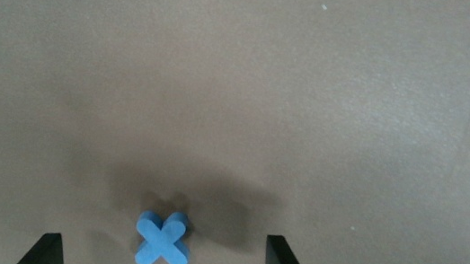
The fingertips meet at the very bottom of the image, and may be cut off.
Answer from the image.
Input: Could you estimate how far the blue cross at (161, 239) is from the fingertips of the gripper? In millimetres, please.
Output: 14
